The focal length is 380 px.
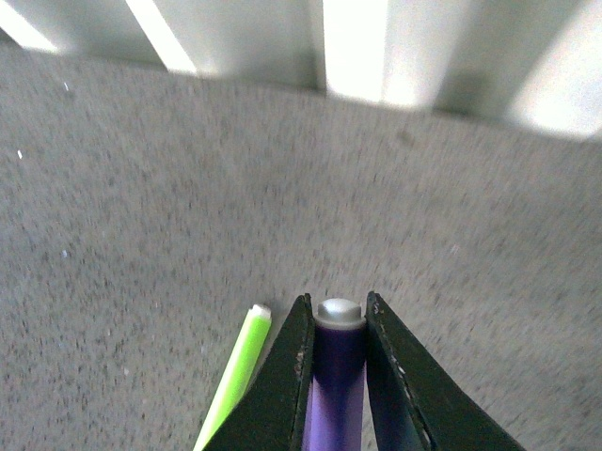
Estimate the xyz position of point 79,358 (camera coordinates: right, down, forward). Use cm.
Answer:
(-14.0, 8.1, 23.5)

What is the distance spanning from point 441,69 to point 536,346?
0.608 ft

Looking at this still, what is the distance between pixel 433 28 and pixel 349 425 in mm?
218

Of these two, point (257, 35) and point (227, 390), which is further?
point (257, 35)

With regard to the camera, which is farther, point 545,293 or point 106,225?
point 106,225

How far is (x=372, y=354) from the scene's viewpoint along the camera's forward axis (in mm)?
82

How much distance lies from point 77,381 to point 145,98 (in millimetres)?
217

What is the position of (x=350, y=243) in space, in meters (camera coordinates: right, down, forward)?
(0.032, 0.008, 0.243)

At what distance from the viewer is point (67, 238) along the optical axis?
10.55 inches

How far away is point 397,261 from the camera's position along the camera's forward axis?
236 mm

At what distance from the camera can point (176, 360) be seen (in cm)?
22.8

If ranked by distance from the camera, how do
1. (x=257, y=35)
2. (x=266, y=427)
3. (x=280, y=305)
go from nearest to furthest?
(x=266, y=427), (x=280, y=305), (x=257, y=35)

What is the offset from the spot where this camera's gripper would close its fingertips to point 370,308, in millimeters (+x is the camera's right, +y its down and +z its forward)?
(8, -2, -9)

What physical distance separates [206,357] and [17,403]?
0.399ft

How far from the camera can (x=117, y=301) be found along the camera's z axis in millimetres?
246

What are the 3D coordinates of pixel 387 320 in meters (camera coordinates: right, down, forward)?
(0.020, 0.021, 0.088)

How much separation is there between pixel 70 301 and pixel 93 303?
1.7cm

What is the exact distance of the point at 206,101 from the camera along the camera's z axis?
29.8cm

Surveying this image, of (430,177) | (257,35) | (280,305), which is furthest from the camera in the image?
(257,35)

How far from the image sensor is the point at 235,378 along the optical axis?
0.691ft

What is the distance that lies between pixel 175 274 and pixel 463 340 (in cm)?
18.3

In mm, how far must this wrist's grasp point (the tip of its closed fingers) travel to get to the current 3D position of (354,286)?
134

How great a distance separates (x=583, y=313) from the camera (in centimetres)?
21.4

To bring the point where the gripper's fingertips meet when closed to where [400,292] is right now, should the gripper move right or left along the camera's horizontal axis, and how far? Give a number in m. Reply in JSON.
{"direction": "right", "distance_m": 0.052}

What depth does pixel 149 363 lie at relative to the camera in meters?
0.23

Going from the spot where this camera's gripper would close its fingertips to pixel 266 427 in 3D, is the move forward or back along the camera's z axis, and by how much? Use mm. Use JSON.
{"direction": "back", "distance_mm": 44}
